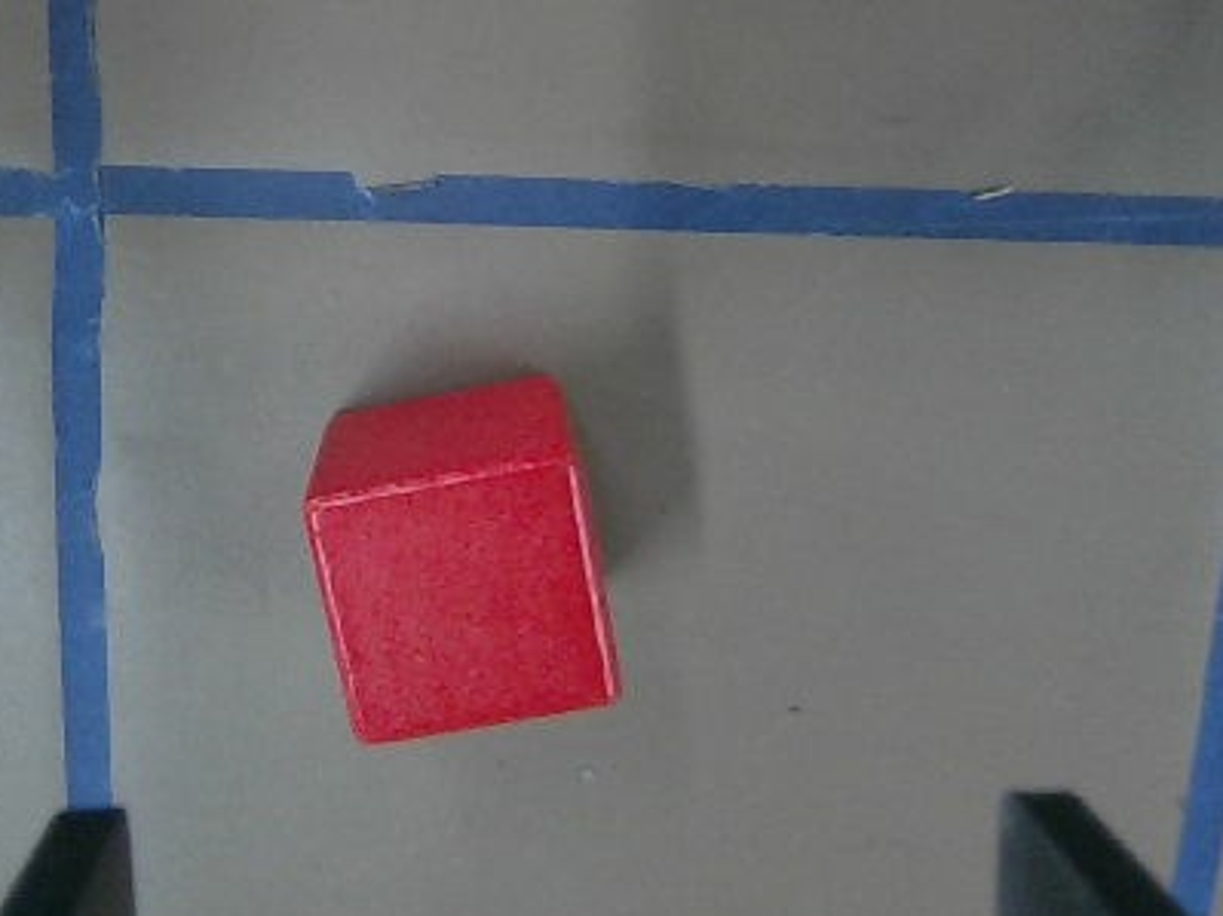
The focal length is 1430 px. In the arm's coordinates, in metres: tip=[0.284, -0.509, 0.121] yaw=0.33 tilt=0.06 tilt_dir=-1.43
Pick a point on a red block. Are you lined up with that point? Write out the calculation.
Red block: at (455, 546)
Going straight down, the gripper lands at: (525, 563)
Error right in the image ≈ -0.012 m
Error up in the image ≈ 0.003 m
Image right, in the arm's axes = (cos(yaw), sin(yaw)) = (cos(0.33), sin(0.33)) = (0.946, 0.324)
Image up, in the arm's axes = (-sin(yaw), cos(yaw)) = (-0.324, 0.946)
Move = error right × image right + error up × image up = -0.012 × (0.946, 0.324) + 0.003 × (-0.324, 0.946) = (-0.012, -0.001) m
Goal = tip + move = (0.284, -0.509) + (-0.012, -0.001) = (0.272, -0.510) m
Length of the move = √((-0.012)² + (-0.001)²) = 0.012 m
Lined up (within 0.02 m)? 0.012 < 0.02, so yes
